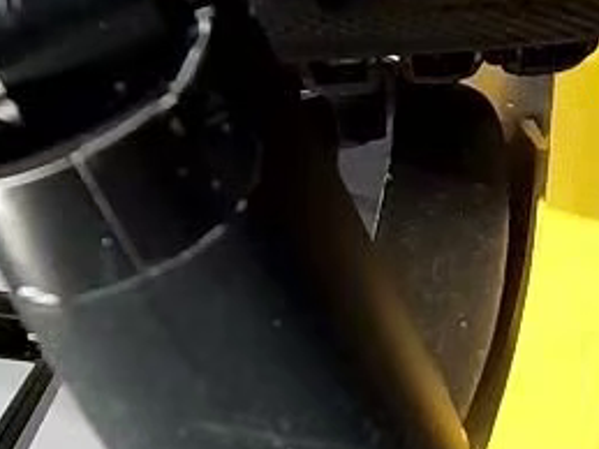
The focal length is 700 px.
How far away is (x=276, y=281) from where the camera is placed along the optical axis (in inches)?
2.38

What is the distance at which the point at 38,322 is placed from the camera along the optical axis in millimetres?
64

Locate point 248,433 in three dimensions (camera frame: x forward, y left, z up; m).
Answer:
(0.064, 0.005, -0.019)

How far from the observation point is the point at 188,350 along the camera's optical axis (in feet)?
0.201

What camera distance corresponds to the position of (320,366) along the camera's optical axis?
0.062 metres

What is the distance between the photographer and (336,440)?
0.210 feet

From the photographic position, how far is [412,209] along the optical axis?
0.134m

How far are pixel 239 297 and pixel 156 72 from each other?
0.019 m

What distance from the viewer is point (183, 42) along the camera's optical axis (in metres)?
0.056

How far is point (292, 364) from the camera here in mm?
62

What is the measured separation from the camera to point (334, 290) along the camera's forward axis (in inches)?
2.47

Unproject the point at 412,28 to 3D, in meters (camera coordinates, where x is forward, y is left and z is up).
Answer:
(0.075, -0.012, 0.021)

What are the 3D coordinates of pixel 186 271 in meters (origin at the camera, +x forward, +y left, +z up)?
(0.059, 0.009, -0.004)
